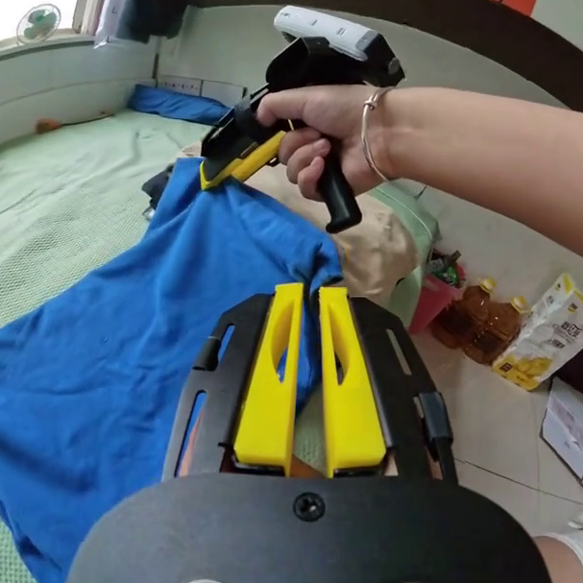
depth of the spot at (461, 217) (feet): 3.9
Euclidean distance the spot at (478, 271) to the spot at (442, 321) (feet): 1.2
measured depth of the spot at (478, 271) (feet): 4.1
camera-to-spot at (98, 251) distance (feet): 1.5
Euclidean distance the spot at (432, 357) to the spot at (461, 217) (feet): 2.5
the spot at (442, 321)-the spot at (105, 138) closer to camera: spot at (105, 138)
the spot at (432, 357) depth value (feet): 4.3
